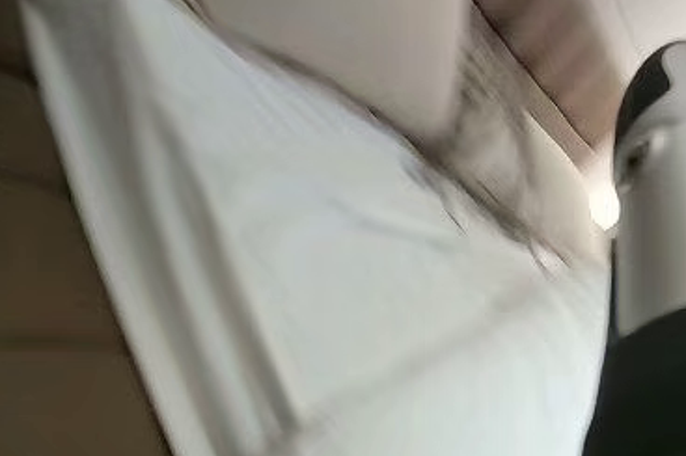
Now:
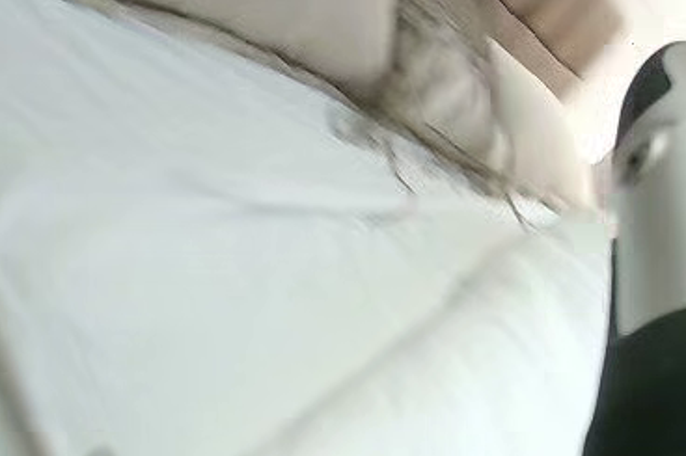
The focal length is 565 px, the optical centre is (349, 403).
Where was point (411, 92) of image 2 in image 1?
[463, 148]
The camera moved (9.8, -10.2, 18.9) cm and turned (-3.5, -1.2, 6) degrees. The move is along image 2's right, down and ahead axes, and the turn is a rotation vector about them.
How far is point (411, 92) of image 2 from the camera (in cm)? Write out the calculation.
Same point in image 1: (463, 148)
Lens distortion: small
With the camera's turn undone = (463, 148) rotated by (3.5, 1.2, -6) degrees = (449, 92)
Parallax in x = 449 - 411 = 38 px
Pixels from centre = 449 - 349 = 100 px
Depth = (focal length · move right - pixels from centre · move ahead) / parallax = (565 · 9.8 - 100 · 18.9) / 38 = (5537 - 1890) / 38 = 3647 / 38 = 96.0 cm
